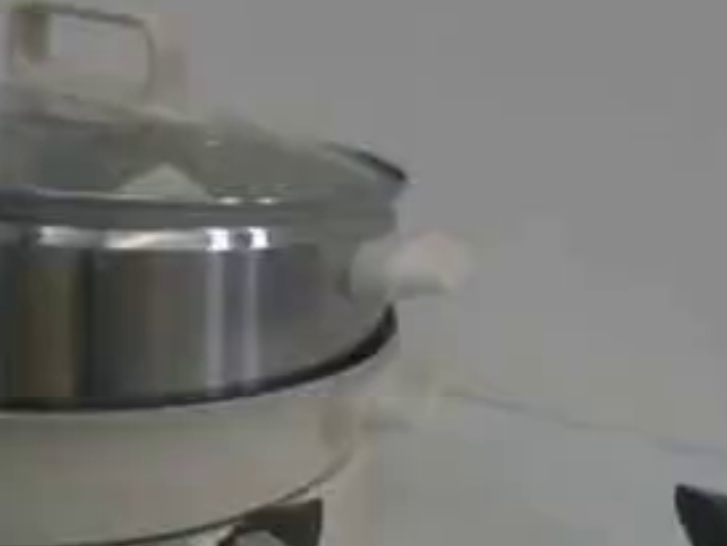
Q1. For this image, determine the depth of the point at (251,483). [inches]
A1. 13.5in.

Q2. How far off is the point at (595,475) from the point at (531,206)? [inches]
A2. 8.5in.

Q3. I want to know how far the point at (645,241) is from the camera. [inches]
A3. 25.9in.

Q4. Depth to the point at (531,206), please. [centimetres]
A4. 68.6cm.

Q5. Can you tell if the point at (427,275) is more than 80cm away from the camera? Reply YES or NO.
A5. NO.

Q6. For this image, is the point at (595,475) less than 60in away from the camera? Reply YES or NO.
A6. YES.

